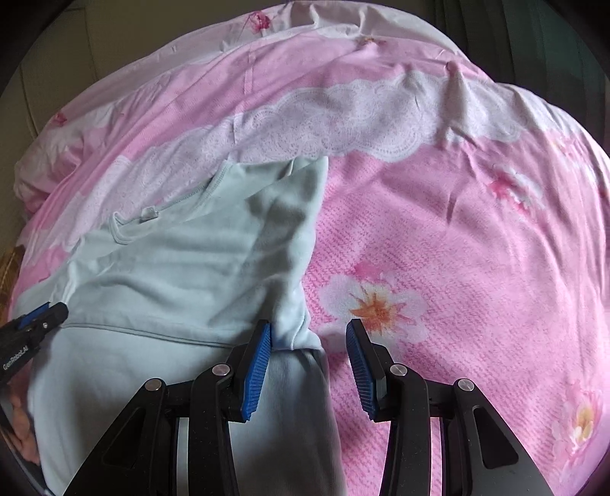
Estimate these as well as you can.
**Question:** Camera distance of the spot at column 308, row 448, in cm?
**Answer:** 8.4

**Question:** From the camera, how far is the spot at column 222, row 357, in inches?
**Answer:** 4.6

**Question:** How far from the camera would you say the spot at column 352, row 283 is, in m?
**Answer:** 0.134

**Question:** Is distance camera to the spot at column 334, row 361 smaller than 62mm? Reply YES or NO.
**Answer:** NO

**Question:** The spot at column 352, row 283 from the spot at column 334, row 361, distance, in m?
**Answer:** 0.045

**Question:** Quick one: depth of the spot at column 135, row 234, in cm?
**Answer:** 18.7

